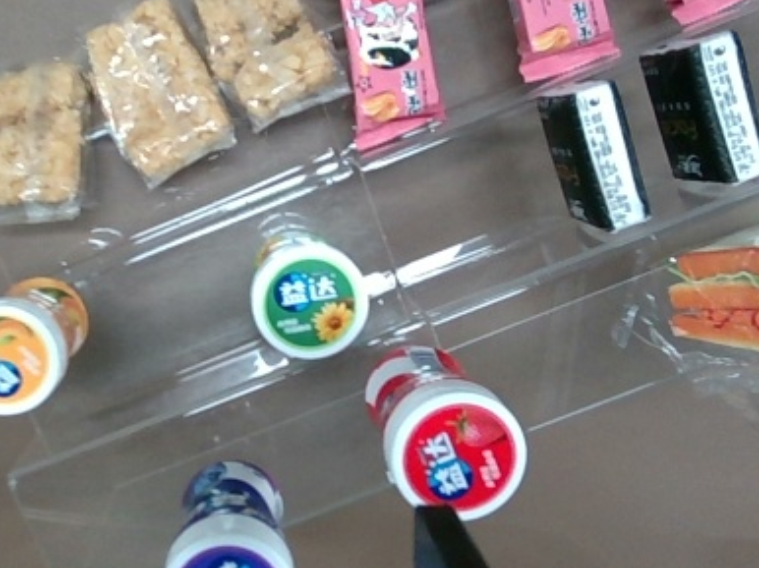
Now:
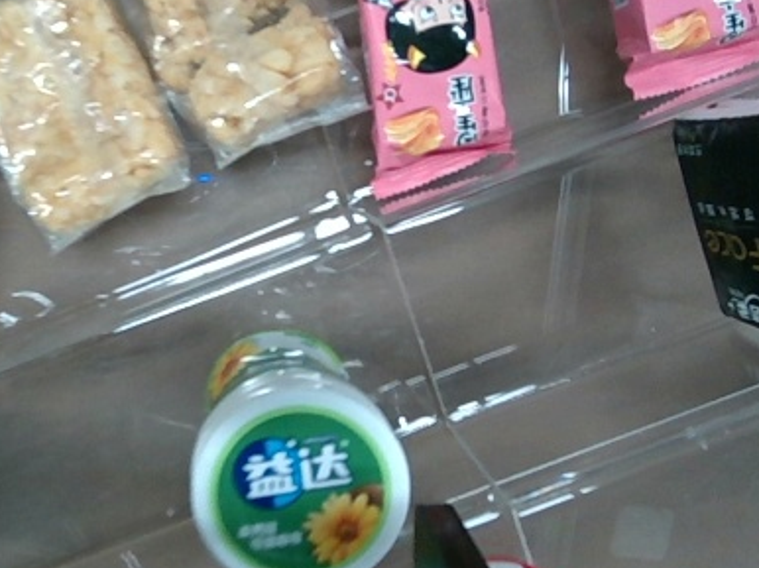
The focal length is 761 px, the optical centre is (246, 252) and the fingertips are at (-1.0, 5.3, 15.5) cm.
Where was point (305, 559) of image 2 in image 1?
[313, 338]
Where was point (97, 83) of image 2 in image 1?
[175, 78]
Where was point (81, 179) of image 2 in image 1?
[166, 141]
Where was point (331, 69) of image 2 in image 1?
[326, 67]
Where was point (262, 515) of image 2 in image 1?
[289, 315]
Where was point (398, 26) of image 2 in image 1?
[368, 39]
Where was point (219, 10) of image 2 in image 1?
[253, 29]
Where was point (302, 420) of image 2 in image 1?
[309, 263]
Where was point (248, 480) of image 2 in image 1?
[282, 295]
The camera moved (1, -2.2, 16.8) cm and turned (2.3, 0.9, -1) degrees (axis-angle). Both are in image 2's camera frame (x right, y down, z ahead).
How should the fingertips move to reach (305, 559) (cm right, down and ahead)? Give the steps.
In image 1: (313, 338)
Lens distortion: small
Corrected for the turn = (313, 338) rotated by (-2.3, -0.9, 1) degrees = (300, 370)
Disparity in y = 370 − 559 = -189 px
Pixels from centre = 370 − 252 = 118 px
Depth = (focal length × move down − pixels from centre × move ahead) ÷ disparity = (761 × (-2.2) − 118 × 16.8) ÷ (-189) = (-1674.2 − 1982.4) ÷ (-189) = -3656.6 ÷ (-189) = 19.3 cm
Right of the camera = (x − centre x) × depth ÷ focal length = (305 − 246) × 19.3 ÷ 761 = 1.5 cm
Down from the camera = (y − centre y) × depth ÷ focal length = (559 − 252) × 19.3 ÷ 761 = 7.8 cm
Offset = (right, down, depth) − fingertips = (1.5, 7.8, 19.3) − (-1.0, 5.3, 15.5) = (2.5, 2.5, 3.8) cm
Is that point where the fingertips would close? no
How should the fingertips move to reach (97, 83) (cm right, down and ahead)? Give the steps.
In image 1: (175, 78)
Lens distortion: small
Corrected for the turn = (175, 78) rotated by (-2.3, -0.9, 1) degrees = (166, 108)
Disparity in x = 166 − 97 = 69 px
Pixels from centre = 166 − 246 = -80 px
Depth = (focal length × move right − pixels from centre × move ahead) ÷ disparity = (761 × 1 − (-80) × 16.8) ÷ 69 = (761 − (-1344)) ÷ 69 = 2105 ÷ 69 = 30.5 cm
Right of the camera = (x − centre x) × depth ÷ focal length = (97 − 246) × 30.5 ÷ 761 = -6.0 cm
Down from the camera = (y − centre y) × depth ÷ focal length = (83 − 252) × 30.5 ÷ 761 = -6.8 cm
Offset = (right, down, depth) − fingertips = (-6.0, -6.8, 30.5) − (-1.0, 5.3, 15.5) = (-5.0, -12.1, 15.0) cm
Is that point where the fingertips would close? no
